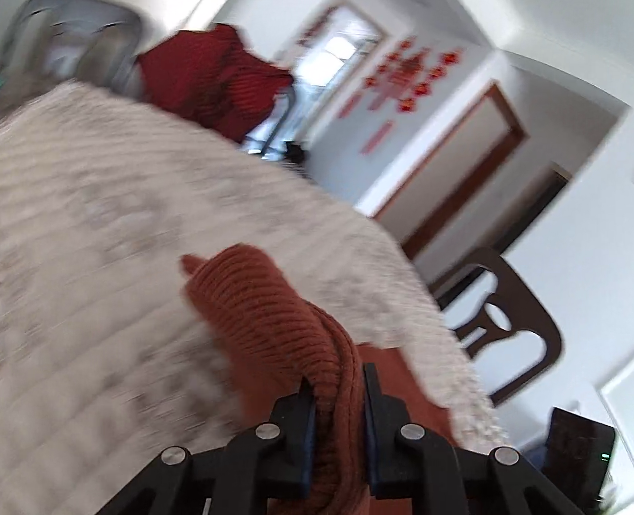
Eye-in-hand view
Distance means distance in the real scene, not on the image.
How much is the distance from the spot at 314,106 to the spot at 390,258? 326.8 cm.
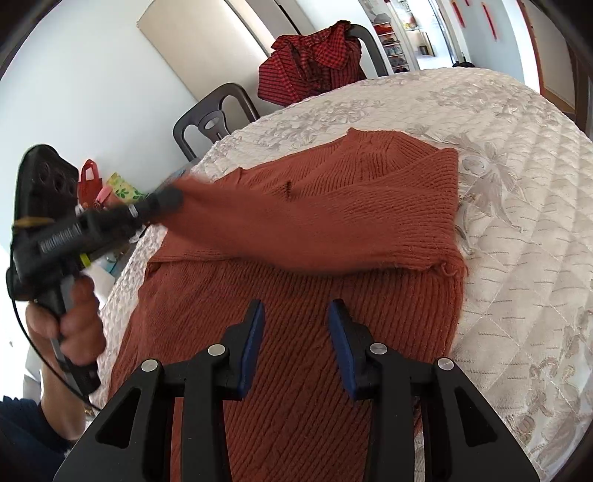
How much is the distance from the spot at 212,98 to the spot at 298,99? 31.4 cm.
